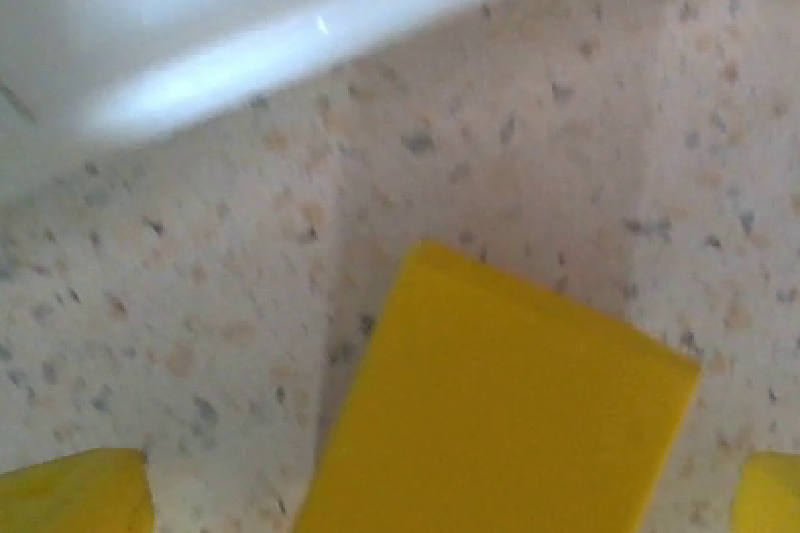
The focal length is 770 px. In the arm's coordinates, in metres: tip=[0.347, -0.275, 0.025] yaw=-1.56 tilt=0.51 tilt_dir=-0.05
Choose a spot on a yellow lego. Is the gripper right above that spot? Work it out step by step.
Yellow lego: at (500, 443)
Going straight down, the gripper lands at: (438, 492)
Gap right in the picture ≈ 0.006 m
Gap up in the picture ≈ 0.011 m
Picture right, in the arm's axes = (cos(yaw), sin(yaw)) = (cos(-1.56), sin(-1.56)) = (0.011, -1.000)
Picture up, in the arm's axes = (-sin(yaw), cos(yaw)) = (1.000, 0.011)
Move = gap right × picture right + gap up × picture up = 0.006 × (0.011, -1.000) + 0.011 × (1.000, 0.011) = (0.011, -0.006) m
New position = tip + move = (0.347, -0.275) + (0.011, -0.006) = (0.358, -0.281) m
Length of the move = √(0.011² + (-0.006)²) = 0.013 m
Lined up (within 0.02 m)? 0.013 < 0.02, so yes
